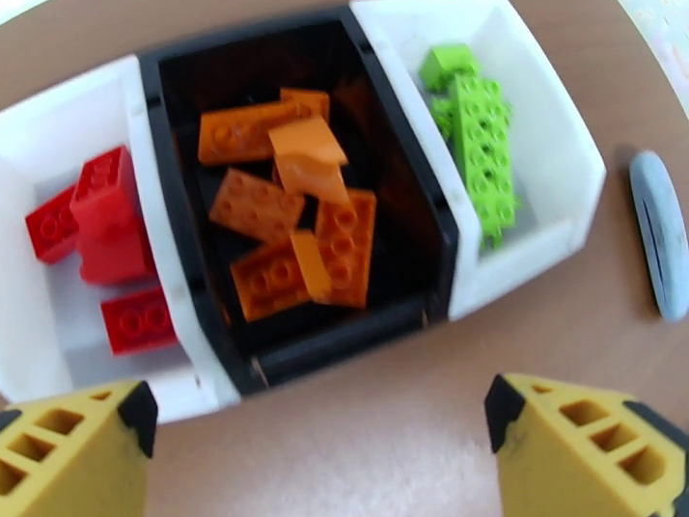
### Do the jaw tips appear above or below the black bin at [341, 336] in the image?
below

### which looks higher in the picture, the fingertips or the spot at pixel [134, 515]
the fingertips

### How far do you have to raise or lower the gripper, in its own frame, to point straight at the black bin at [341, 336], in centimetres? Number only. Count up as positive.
-5.6

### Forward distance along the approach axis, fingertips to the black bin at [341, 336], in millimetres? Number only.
83

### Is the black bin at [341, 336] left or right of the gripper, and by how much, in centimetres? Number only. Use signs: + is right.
+1.2

